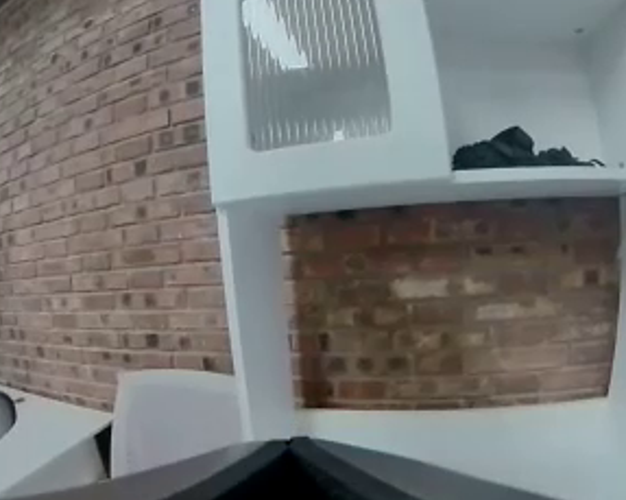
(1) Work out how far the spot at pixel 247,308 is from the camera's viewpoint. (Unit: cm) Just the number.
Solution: 47.6
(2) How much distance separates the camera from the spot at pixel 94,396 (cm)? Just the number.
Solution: 88.1
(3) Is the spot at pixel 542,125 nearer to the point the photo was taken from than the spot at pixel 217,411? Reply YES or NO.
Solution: YES.
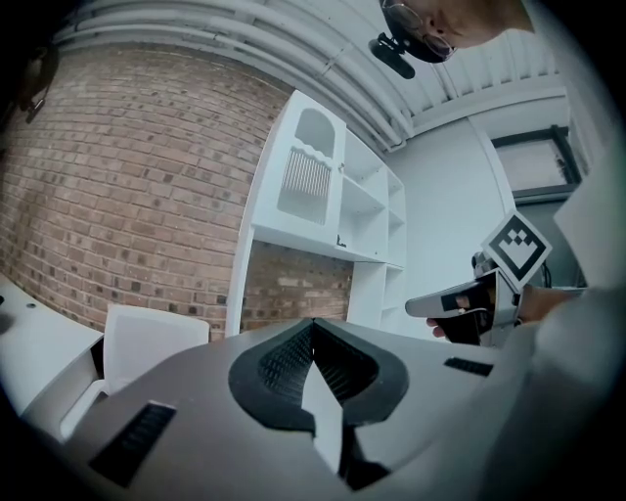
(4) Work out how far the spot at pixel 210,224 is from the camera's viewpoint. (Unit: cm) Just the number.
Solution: 56.4
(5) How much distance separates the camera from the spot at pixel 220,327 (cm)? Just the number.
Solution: 56.0
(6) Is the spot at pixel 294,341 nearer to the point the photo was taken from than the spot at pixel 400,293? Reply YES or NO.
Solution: YES.
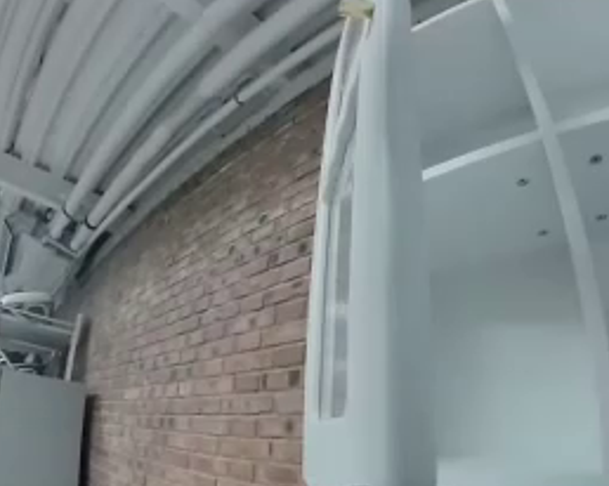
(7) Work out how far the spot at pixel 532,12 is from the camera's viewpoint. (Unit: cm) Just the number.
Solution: 45.3
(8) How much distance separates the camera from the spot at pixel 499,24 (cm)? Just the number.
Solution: 48.3
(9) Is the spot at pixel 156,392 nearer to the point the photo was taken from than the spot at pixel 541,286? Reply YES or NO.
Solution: NO.
